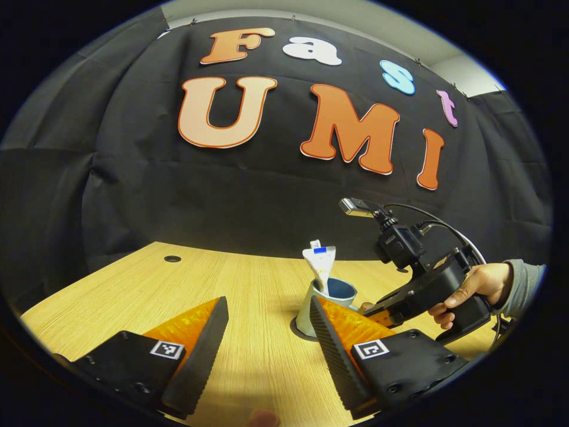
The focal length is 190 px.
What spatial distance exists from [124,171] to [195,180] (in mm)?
291

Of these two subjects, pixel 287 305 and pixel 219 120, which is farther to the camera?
pixel 219 120

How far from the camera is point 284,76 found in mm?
500

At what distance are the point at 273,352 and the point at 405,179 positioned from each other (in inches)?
31.90

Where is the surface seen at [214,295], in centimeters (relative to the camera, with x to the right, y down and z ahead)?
(-15.9, 21.6, 37.8)

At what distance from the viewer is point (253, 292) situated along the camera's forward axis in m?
0.428

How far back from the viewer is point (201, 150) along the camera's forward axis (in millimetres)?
537

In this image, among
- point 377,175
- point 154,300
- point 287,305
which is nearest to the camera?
point 154,300

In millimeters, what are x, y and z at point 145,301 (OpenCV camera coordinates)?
(-282, 206, 272)

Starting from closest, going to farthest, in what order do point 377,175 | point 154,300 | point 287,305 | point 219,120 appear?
1. point 154,300
2. point 287,305
3. point 219,120
4. point 377,175

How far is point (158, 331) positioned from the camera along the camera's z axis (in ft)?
0.236

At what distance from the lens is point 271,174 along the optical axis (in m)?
0.596

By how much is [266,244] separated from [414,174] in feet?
2.348

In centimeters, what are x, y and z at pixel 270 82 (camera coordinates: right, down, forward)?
(-3.4, -50.4, 49.8)

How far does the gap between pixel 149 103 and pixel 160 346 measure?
77.3 cm

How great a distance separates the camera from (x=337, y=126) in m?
0.574

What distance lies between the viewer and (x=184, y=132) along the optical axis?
503mm

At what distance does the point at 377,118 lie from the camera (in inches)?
23.03

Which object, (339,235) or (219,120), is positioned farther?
(339,235)

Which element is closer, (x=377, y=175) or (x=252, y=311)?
(x=252, y=311)

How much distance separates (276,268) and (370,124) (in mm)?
681

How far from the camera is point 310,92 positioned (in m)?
0.529

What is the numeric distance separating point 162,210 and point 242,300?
45.2cm
